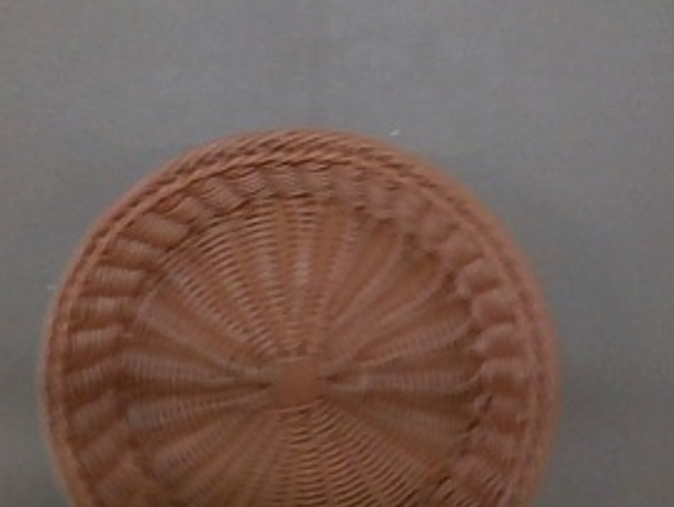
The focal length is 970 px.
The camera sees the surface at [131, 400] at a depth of 59.3 centimetres.
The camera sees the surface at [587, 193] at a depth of 59.4 centimetres.
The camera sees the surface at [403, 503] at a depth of 59.5 centimetres.
